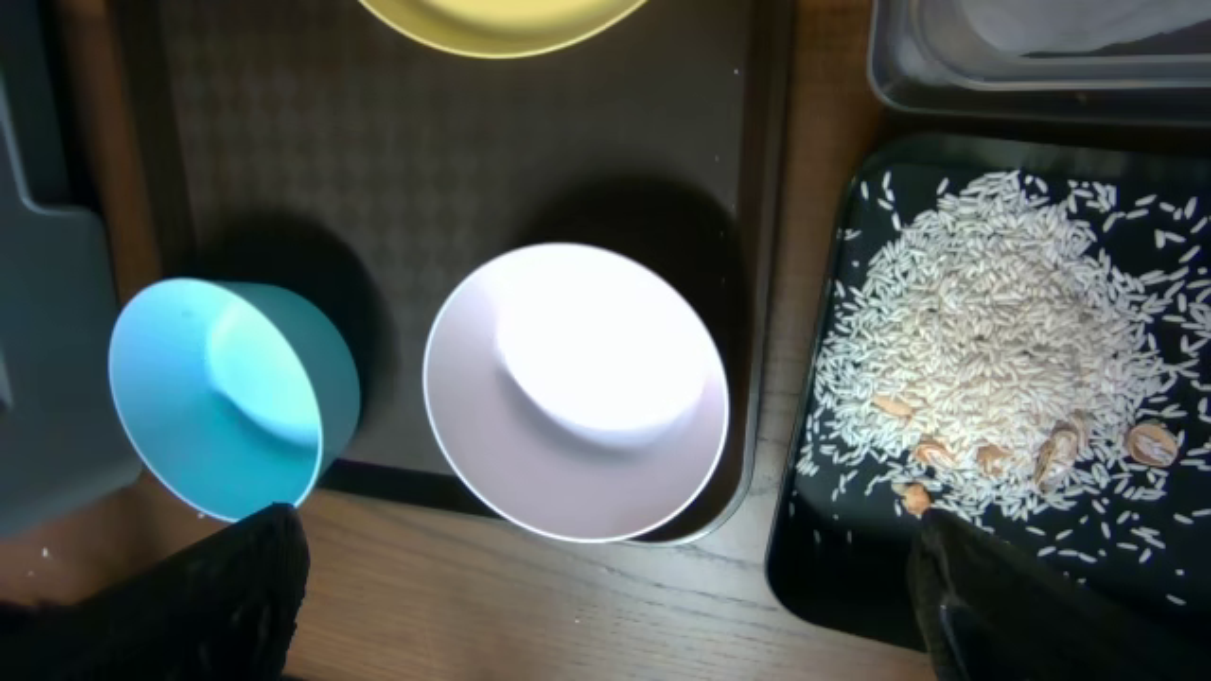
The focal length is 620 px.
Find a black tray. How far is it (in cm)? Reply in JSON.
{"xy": [835, 574], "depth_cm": 26.5}
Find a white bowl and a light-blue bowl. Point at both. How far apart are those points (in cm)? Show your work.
White bowl: pixel (578, 381), depth ≈ 27.4 cm
Light-blue bowl: pixel (233, 371), depth ≈ 32.9 cm
Gap across the image ≈ 18.8 cm
Depth gap = 32.9 - 27.4 = 5.5 cm
Straight-line distance = sqrt(gap across the image^2 + depth gap^2) = sqrt(18.8^2 + 5.5^2) = 19.6 cm
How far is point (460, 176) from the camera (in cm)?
27.0
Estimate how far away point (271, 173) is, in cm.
29.4
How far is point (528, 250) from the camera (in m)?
0.221
